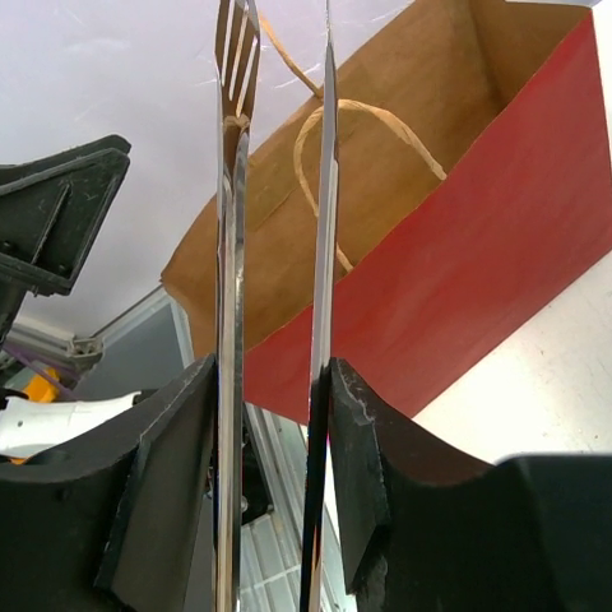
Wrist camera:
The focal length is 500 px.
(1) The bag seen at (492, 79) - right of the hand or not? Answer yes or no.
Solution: Yes.
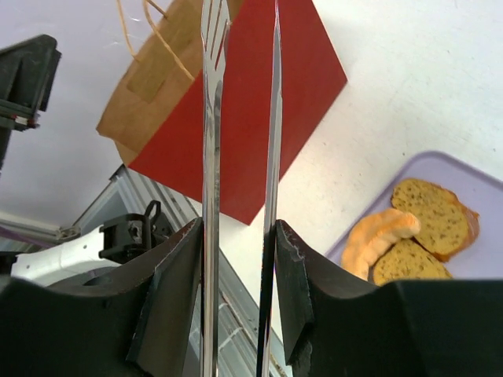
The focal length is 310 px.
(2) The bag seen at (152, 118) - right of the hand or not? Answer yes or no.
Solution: No.
